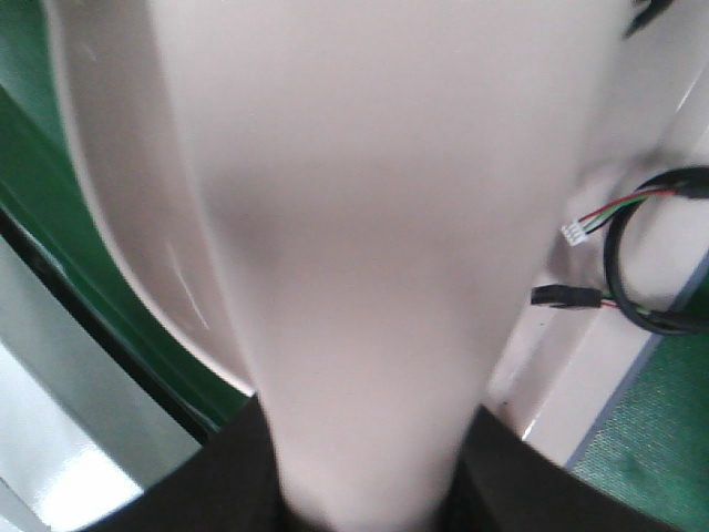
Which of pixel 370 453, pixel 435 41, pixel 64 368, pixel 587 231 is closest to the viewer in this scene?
pixel 435 41

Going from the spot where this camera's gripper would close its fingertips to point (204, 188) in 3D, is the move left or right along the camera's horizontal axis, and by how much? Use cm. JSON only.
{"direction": "left", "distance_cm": 2.1}

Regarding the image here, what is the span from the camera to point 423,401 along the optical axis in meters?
0.086

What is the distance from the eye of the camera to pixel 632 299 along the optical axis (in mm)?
177

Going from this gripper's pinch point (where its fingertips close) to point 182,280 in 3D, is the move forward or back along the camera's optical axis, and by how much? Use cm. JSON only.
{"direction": "forward", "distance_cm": 4.7}

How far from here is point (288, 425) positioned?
0.084 metres

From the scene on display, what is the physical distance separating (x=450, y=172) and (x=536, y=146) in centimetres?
1.4

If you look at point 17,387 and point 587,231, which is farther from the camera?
point 17,387

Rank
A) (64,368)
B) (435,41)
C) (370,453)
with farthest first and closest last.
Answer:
(64,368) > (370,453) > (435,41)

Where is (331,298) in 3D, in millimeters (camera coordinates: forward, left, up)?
(67, 3, -6)

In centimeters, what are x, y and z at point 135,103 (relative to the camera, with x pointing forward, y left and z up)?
(14.9, 6.0, 3.9)

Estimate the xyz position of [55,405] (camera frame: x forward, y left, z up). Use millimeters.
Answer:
(218, 119, -63)

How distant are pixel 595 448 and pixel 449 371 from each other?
0.505 ft

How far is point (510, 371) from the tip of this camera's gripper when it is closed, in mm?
95

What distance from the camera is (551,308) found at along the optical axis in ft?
0.609

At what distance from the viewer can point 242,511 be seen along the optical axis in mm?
61

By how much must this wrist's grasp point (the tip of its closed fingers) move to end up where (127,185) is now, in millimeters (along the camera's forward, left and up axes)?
(31, 63, 47)

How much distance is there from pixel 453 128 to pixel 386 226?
0.014 metres

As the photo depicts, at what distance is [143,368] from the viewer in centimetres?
22.9

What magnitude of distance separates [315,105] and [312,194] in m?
0.010

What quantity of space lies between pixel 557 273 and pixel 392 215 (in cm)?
13.3

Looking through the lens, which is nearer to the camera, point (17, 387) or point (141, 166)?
point (141, 166)

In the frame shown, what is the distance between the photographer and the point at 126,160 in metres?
0.150

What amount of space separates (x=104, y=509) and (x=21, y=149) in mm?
155

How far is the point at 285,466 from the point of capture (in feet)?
0.238

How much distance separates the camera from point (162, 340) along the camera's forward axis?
0.235m

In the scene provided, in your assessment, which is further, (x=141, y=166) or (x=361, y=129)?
(x=141, y=166)
